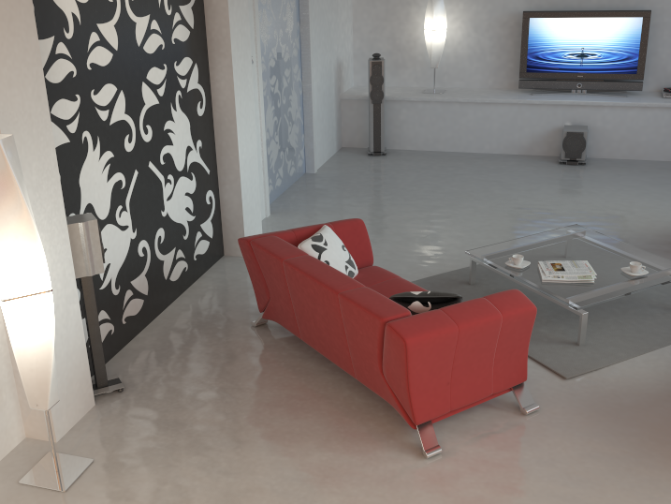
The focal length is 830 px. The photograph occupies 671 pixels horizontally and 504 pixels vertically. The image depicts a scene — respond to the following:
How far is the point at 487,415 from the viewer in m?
4.69

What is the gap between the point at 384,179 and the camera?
9006 millimetres

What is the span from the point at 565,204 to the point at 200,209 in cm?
361

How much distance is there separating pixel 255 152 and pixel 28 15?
10.3 ft

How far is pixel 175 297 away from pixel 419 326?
262cm

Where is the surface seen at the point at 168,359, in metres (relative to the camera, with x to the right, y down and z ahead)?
(-1.09, 0.70, 5.37)

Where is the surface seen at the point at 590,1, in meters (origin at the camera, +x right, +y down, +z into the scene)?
(2.88, -2.83, 9.53)

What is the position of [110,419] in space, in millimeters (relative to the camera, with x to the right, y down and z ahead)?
(-1293, 961, 4721)

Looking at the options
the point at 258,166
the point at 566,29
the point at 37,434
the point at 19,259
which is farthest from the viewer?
the point at 566,29

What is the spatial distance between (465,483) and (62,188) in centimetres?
275

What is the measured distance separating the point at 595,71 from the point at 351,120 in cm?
286

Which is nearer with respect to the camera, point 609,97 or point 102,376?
point 102,376

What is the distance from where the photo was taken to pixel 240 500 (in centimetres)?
403

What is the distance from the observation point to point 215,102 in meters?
6.57

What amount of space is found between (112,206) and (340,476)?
230 cm

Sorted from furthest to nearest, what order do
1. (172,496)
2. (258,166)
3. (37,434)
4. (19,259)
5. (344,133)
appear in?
1. (344,133)
2. (258,166)
3. (37,434)
4. (172,496)
5. (19,259)

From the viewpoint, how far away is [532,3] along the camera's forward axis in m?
9.71

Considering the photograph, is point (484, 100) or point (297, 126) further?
point (484, 100)

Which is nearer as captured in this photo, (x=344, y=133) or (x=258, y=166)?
(x=258, y=166)

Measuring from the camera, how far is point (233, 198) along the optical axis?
22.4 feet

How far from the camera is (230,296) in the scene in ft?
20.6

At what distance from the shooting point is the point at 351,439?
14.7 feet

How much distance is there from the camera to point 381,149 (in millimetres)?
9895
